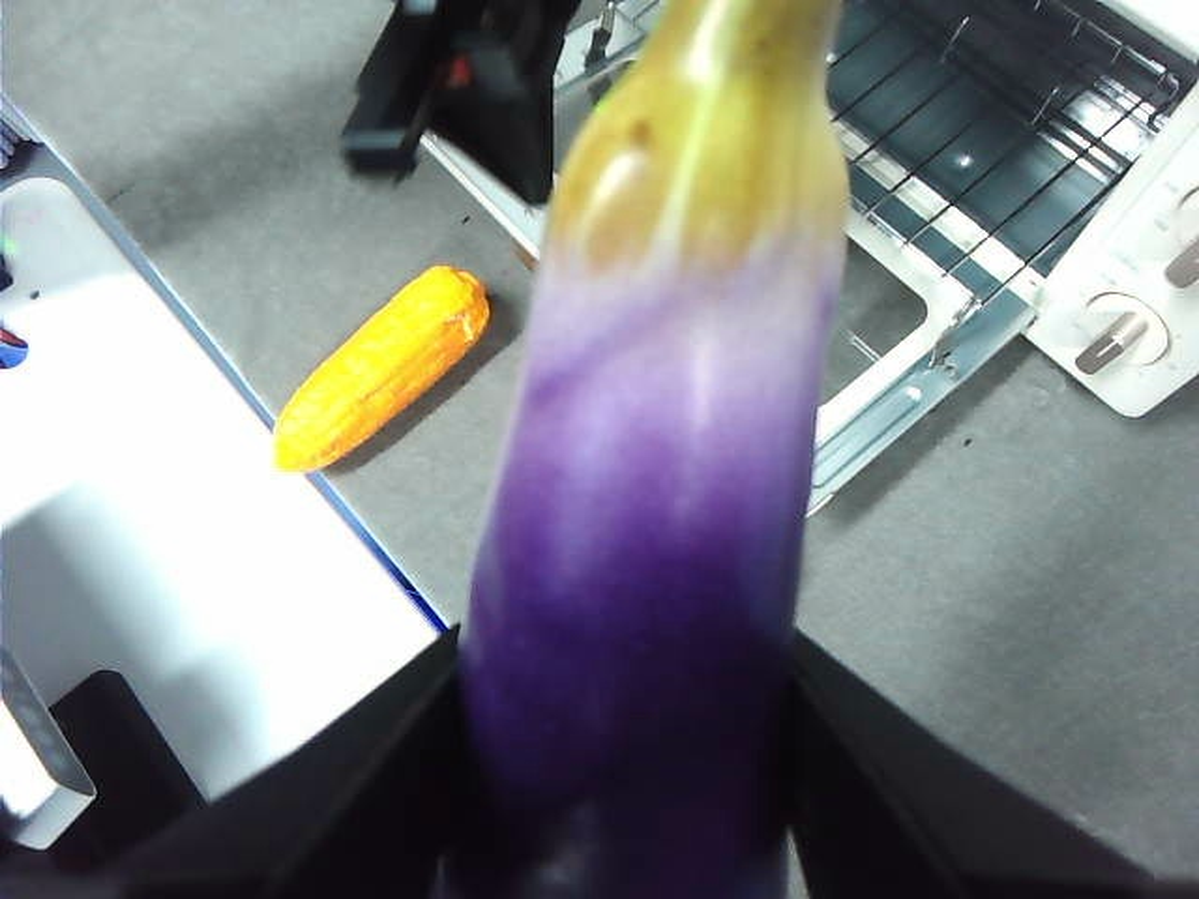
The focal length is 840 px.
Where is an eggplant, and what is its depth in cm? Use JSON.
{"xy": [656, 486], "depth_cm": 8.4}
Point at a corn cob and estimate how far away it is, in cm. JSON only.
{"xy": [384, 366], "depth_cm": 42.4}
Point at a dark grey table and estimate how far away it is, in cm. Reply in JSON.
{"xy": [1012, 618], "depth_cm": 40.3}
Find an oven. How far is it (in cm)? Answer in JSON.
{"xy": [1124, 281], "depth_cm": 34.6}
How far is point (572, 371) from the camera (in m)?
0.087
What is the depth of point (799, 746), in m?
0.099
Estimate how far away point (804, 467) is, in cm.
9.4
